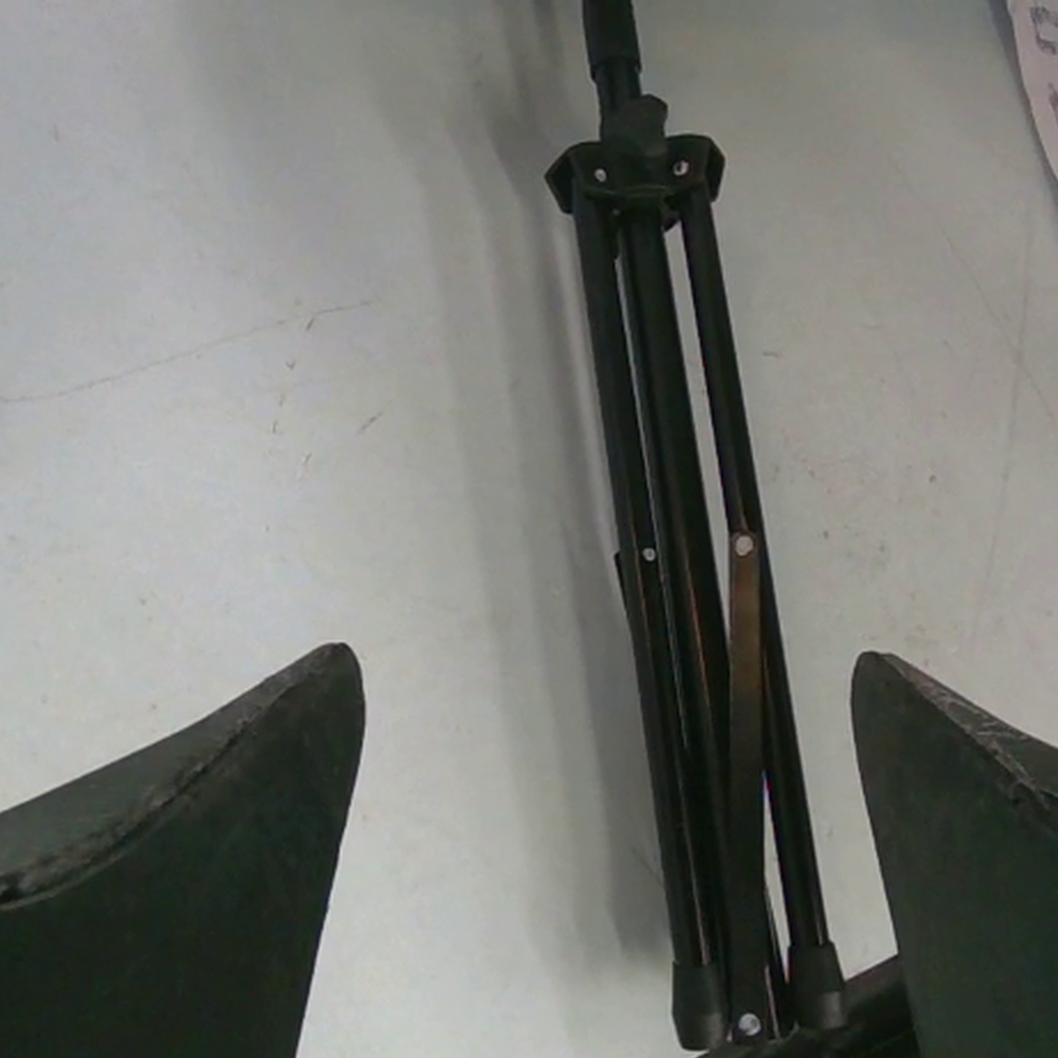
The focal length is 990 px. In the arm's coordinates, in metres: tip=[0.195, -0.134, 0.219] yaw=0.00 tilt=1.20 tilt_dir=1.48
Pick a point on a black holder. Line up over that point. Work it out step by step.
Black holder: at (636, 182)
Spot straight below the gripper: (476, 784)
Error right in the image ≈ 0.049 m
Error up in the image ≈ 0.219 m
Image right, in the arm's axes = (cos(yaw), sin(yaw)) = (cos(0.00), sin(0.00)) = (1.000, 0.000)
Image up, in the arm's axes = (-sin(yaw), cos(yaw)) = (0.000, 1.000)
Move = error right × image right + error up × image up = 0.049 × (1.000, 0.000) + 0.219 × (0.000, 1.000) = (0.049, 0.219) m
Goal = tip + move = (0.195, -0.134) + (0.049, 0.219) = (0.244, 0.085) m
Length of the move = √(0.049² + 0.219²) = 0.224 m
Already lined up (within 0.02 m)? 0.224 ≥ 0.02, so no
